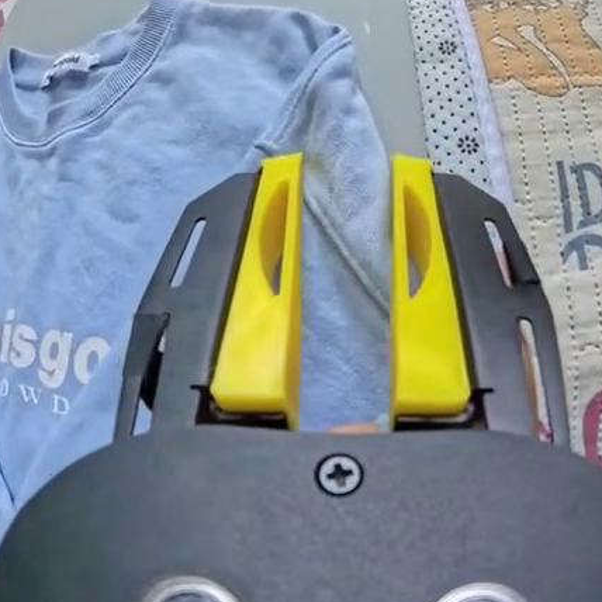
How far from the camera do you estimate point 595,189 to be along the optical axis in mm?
163

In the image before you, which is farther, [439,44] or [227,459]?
[439,44]

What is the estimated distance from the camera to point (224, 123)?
0.660 ft

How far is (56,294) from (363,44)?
239 mm

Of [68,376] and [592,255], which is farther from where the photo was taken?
[68,376]

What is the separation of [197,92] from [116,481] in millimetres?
218

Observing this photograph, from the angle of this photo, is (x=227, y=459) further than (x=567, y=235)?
No

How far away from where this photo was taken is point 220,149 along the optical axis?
19.8cm

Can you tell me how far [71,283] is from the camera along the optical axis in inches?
8.64

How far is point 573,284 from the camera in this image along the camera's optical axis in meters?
0.165

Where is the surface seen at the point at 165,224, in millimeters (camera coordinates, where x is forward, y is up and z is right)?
(201, 37, -72)

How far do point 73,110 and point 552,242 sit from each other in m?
0.317

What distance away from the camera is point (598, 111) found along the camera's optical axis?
16.3cm

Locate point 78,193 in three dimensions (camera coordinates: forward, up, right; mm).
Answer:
(228, 59, -144)

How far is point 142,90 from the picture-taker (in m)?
0.223

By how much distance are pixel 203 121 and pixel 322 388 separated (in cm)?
15.5

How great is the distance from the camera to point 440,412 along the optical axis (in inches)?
2.57

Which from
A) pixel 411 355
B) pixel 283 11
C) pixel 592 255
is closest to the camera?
pixel 411 355

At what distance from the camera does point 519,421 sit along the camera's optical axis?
0.197 ft

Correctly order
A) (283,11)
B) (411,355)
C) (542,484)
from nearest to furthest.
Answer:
(542,484)
(411,355)
(283,11)

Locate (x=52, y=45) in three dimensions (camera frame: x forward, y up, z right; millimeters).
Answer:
(279, 213, -244)

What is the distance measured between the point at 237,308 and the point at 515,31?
23.7 cm

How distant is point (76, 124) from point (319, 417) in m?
0.243
